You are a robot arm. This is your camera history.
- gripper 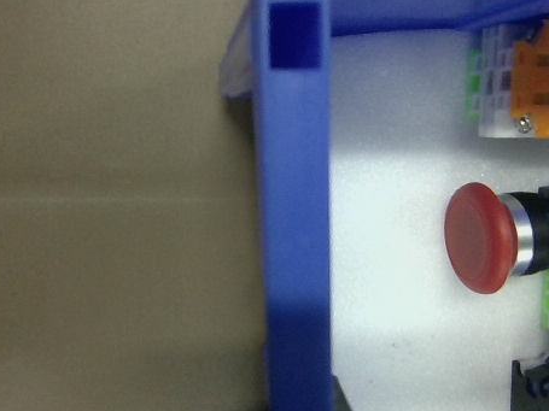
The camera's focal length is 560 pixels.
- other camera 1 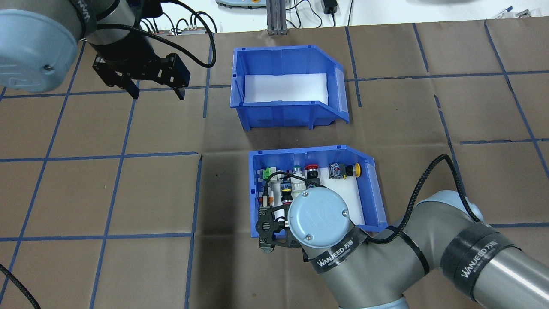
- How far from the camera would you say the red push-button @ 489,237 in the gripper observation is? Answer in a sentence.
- From the lens, the red push-button @ 489,237 in the gripper observation is about 217 millimeters away.
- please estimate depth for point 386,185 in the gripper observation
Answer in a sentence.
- Seen from the camera, point 386,185 in the gripper observation lies at a depth of 240 millimeters.
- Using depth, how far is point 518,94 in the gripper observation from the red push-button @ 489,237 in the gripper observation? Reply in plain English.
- Straight-line distance, point 518,94 in the gripper observation to the red push-button @ 489,237 in the gripper observation: 55 millimeters.
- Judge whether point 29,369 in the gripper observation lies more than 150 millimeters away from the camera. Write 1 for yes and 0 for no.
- 1
